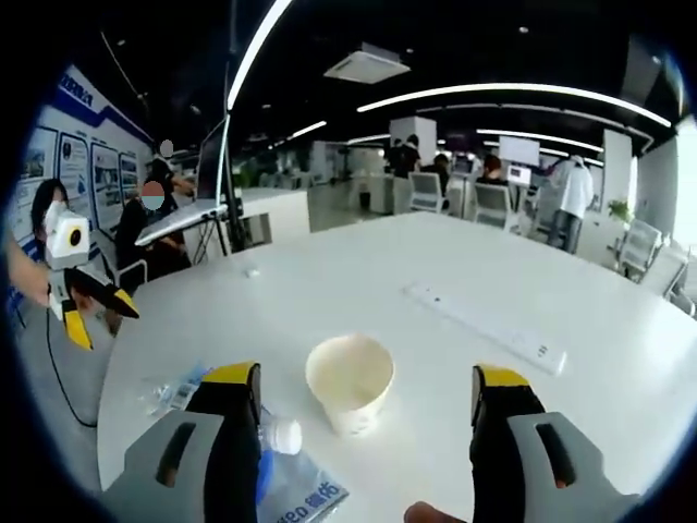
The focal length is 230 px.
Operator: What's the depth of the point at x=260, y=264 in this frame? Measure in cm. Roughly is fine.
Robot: Around 54cm.
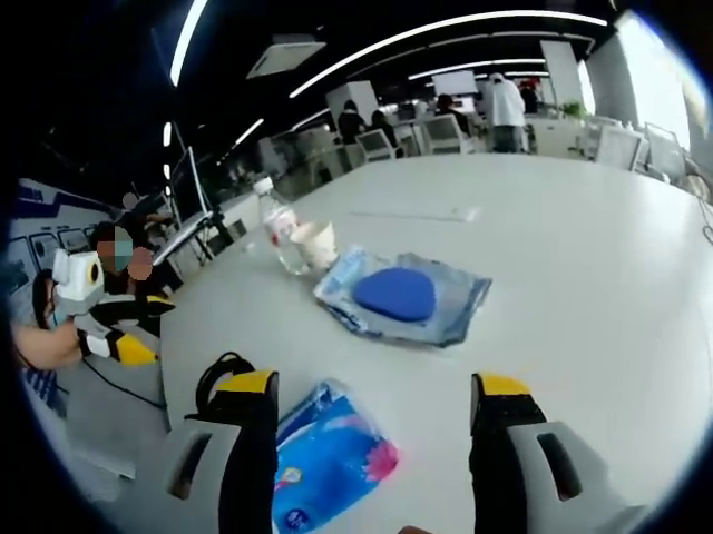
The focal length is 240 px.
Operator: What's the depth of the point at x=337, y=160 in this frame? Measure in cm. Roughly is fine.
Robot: Around 415cm.
